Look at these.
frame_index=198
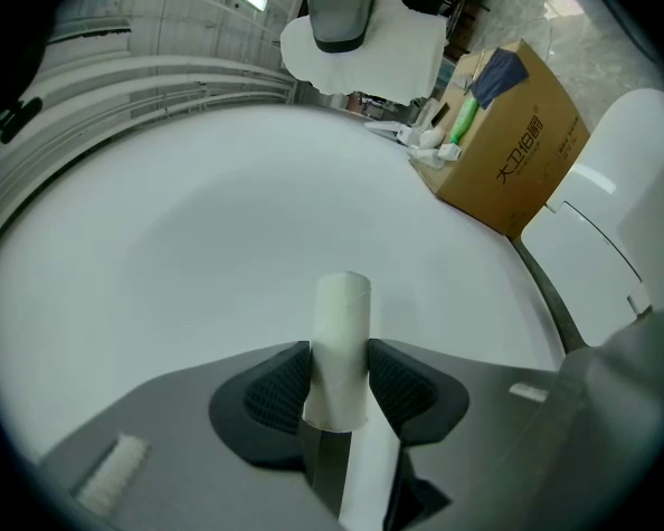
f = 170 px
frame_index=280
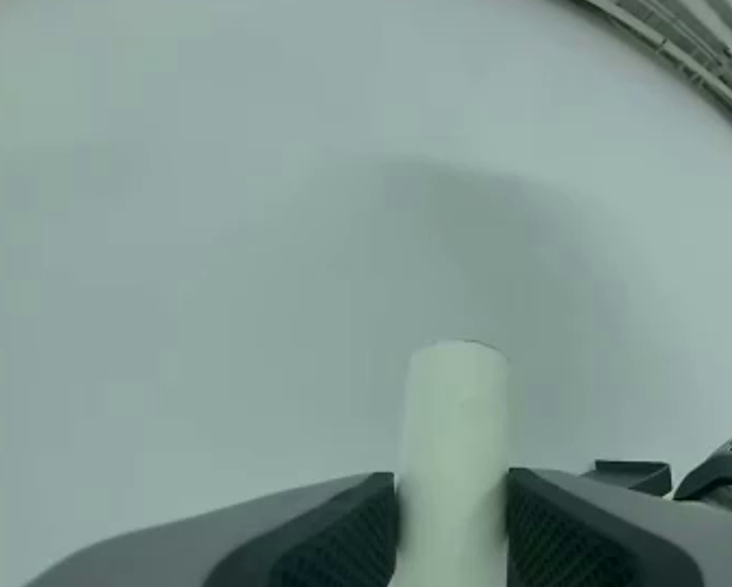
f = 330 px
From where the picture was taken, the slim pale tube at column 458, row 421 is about 111mm away.
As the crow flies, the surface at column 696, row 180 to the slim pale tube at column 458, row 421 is 850mm.
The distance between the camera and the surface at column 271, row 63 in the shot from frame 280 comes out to 372mm.
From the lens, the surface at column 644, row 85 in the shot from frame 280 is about 614mm away.
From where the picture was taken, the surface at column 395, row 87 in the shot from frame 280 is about 385mm away.
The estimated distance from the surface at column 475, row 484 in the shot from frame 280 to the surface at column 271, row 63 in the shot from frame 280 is 472mm.
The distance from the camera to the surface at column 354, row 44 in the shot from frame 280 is 416mm.
